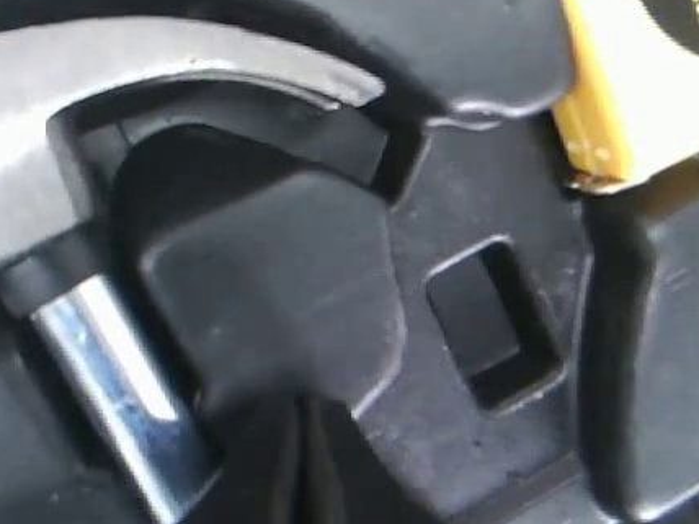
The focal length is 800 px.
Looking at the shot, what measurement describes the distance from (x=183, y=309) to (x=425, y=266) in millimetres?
42

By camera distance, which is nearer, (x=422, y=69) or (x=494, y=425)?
(x=422, y=69)

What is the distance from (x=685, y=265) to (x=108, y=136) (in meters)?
0.095

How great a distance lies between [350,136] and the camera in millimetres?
138

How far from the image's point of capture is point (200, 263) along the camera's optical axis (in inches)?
4.70

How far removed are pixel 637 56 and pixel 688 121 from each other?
0.013m

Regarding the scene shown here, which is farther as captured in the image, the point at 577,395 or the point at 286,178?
the point at 577,395

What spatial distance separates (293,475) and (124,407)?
37 mm

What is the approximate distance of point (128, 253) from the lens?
0.118 metres

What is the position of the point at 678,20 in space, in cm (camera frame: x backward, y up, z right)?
(-12.1, 3.5, 4.7)

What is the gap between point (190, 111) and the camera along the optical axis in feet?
0.426

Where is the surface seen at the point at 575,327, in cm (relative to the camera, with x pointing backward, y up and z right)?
(-14.5, -1.1, 3.9)

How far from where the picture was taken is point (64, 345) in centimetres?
11.5

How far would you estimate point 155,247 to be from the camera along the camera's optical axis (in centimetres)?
11.8

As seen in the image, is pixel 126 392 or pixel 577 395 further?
pixel 577 395

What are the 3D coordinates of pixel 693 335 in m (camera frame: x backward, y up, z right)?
(-0.139, -0.012, 0.056)

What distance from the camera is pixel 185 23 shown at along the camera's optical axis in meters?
0.108

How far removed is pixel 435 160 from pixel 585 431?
0.181 ft

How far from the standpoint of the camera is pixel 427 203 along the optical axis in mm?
136

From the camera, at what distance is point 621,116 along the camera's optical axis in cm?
12.5
